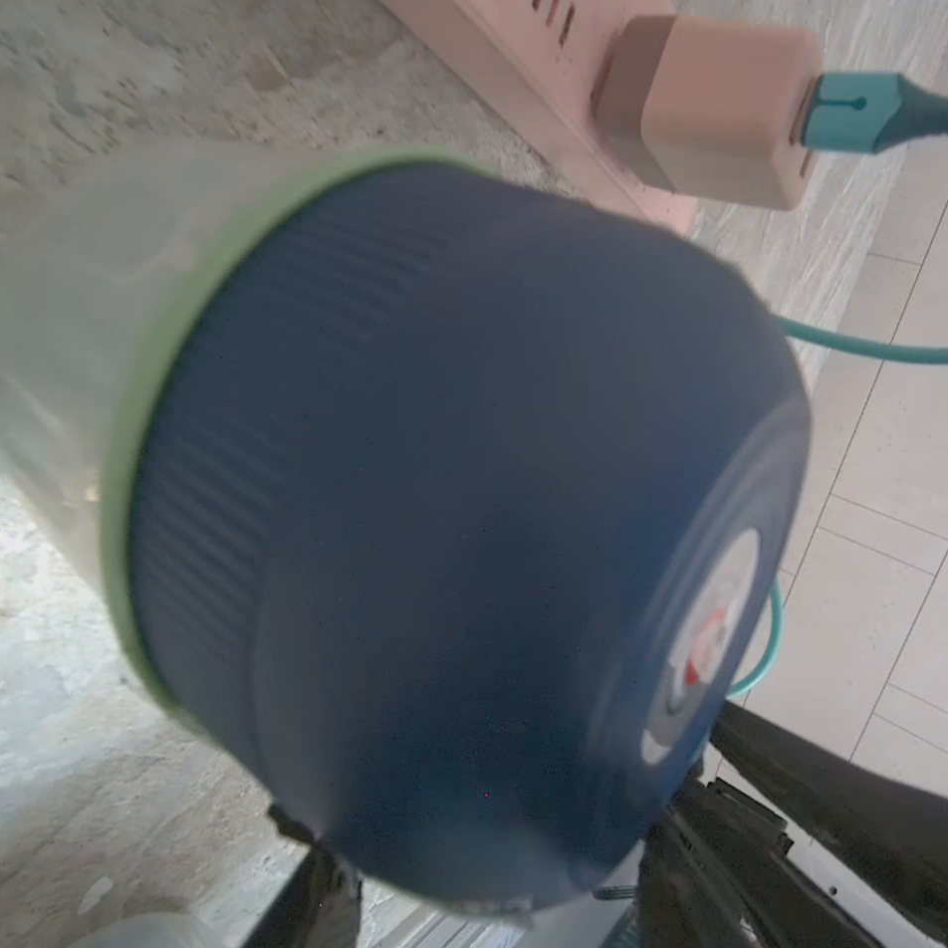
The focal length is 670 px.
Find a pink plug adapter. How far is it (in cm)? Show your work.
Location: (707, 87)
Edges: (596, 99), (802, 119)
Apparent size = sqrt((802 - 596)^2 + (119 - 99)^2) = 207 px
True size: about 4.8 cm
Depth = focal length * true size / apparent size = 670 * 4.8 / 207 = 15.5 cm
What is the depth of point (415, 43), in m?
0.152
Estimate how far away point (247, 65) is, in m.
0.125
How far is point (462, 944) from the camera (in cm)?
39.5
